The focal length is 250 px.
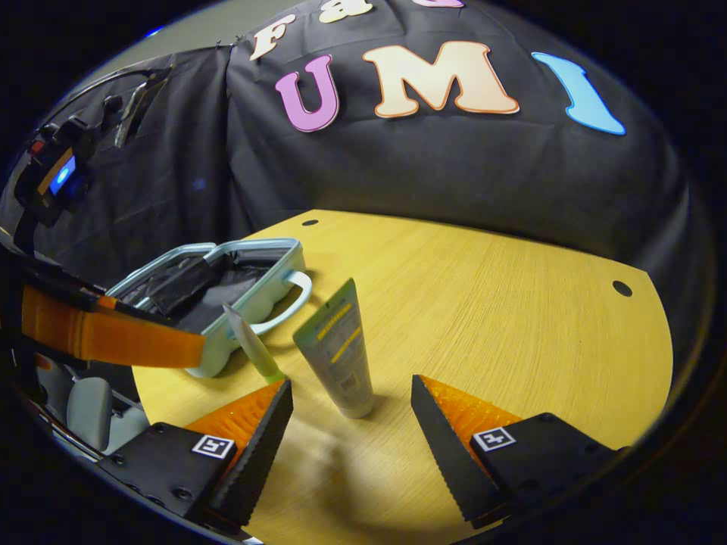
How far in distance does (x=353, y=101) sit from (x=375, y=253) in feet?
1.637

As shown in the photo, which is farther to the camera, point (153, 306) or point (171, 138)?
point (171, 138)

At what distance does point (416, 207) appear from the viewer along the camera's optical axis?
0.624 m

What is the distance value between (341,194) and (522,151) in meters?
0.545

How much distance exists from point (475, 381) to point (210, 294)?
1.494 feet

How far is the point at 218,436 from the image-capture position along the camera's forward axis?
0.068m

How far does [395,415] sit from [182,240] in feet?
3.463

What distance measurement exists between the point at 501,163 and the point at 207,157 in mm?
1055

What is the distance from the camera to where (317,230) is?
2.122 feet

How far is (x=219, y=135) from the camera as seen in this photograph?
755 mm

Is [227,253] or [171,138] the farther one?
[171,138]

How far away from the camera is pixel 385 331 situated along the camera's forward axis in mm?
299

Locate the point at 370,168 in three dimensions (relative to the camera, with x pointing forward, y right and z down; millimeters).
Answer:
(623, 24, -329)

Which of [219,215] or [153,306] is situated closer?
[153,306]

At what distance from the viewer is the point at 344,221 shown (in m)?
0.689

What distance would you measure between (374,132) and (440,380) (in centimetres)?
64.3

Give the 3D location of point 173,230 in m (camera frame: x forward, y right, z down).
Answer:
(0.763, -0.773, -0.206)

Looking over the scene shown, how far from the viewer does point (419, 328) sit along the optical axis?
0.973 ft

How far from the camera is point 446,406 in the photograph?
103mm

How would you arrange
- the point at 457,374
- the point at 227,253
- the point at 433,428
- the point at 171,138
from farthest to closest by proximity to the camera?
1. the point at 171,138
2. the point at 227,253
3. the point at 457,374
4. the point at 433,428

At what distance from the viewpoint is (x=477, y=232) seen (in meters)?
0.532

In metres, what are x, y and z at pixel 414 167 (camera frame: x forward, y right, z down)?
(0.560, 0.133, -0.303)

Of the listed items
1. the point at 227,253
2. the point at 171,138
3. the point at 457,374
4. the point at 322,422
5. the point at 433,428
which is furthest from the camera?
the point at 171,138
